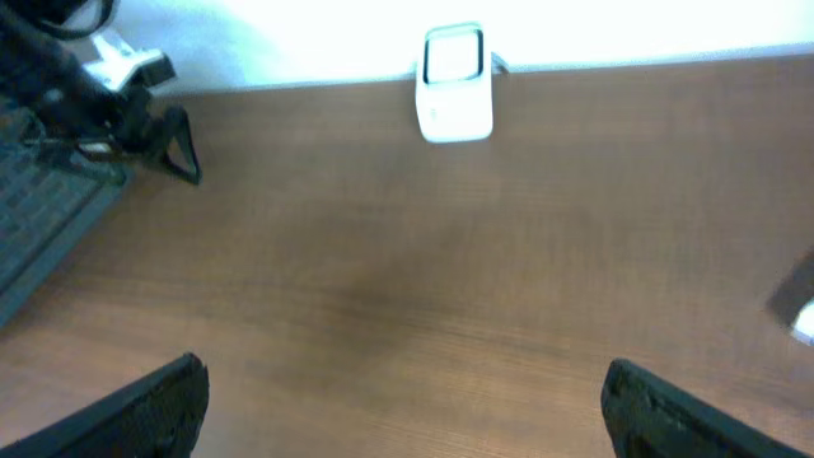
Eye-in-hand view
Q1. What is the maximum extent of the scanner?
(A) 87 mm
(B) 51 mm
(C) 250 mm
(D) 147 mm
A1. D

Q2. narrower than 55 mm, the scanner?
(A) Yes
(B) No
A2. B

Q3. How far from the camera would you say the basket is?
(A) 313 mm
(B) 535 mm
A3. B

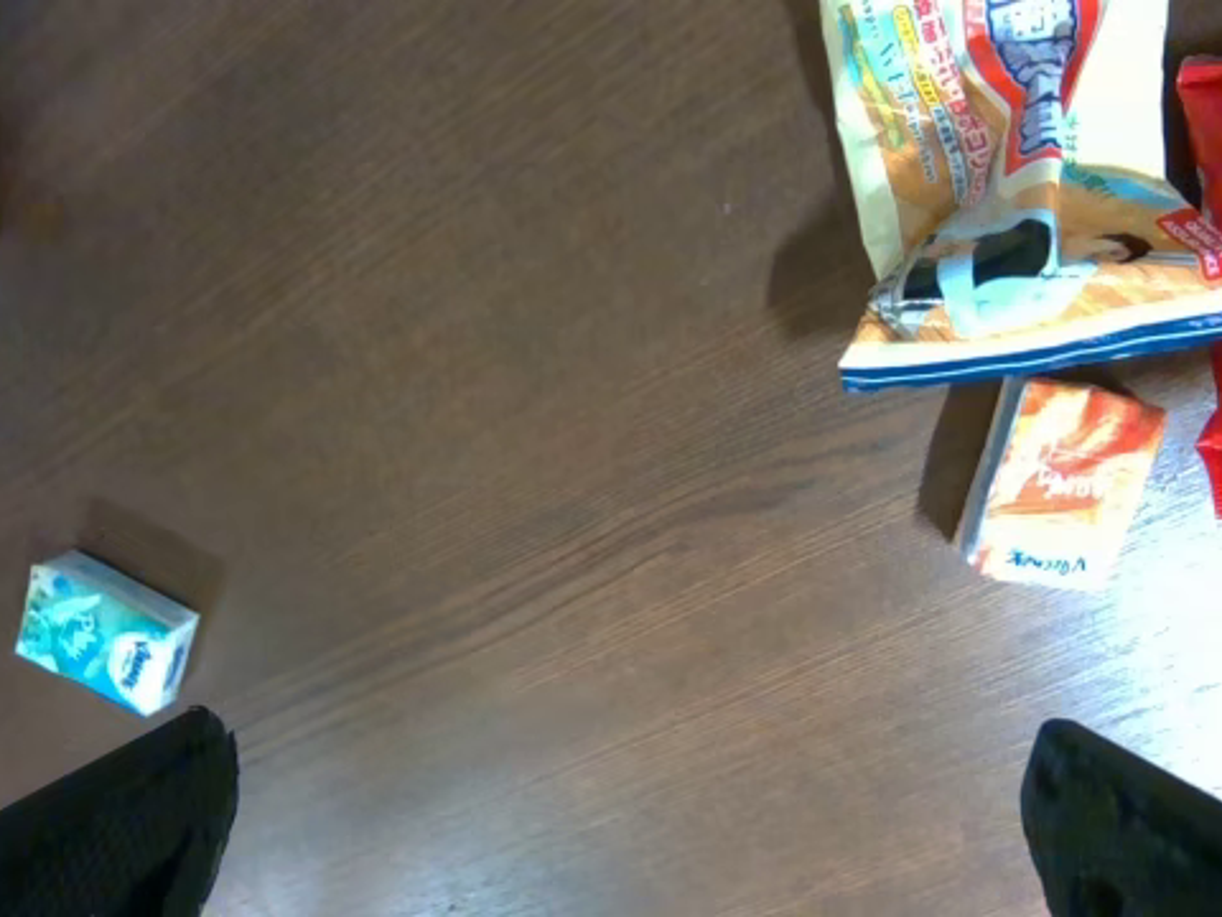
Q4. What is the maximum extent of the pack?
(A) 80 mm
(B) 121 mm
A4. A

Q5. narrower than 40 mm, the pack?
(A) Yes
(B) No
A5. B

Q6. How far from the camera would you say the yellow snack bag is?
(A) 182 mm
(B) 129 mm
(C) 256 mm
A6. C

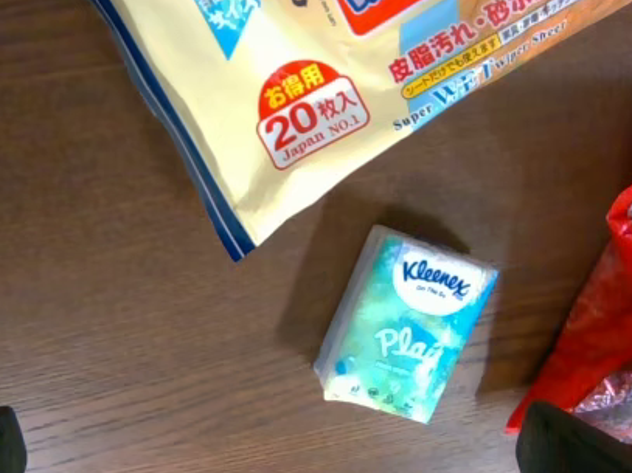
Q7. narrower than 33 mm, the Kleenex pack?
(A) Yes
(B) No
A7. B

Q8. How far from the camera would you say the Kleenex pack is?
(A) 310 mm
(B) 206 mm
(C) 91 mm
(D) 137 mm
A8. B

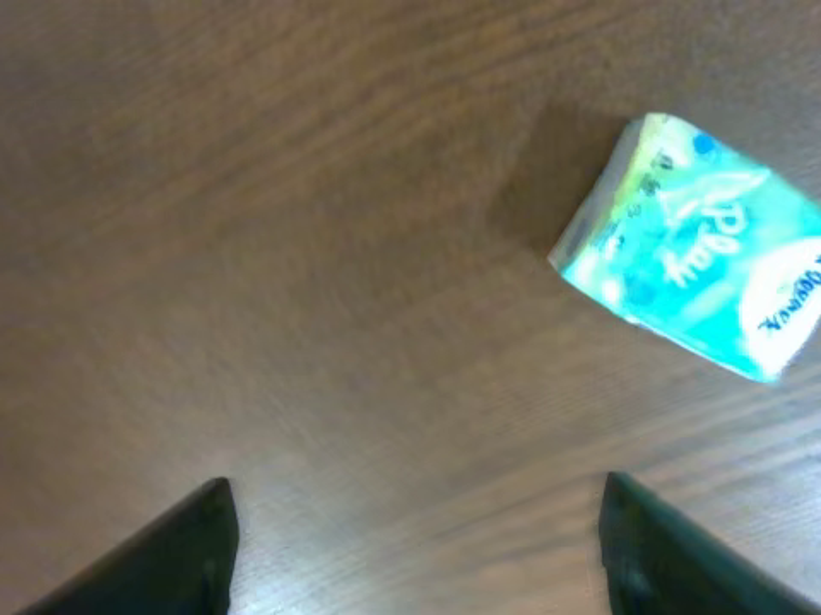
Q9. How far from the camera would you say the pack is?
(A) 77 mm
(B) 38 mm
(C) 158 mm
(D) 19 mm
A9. C

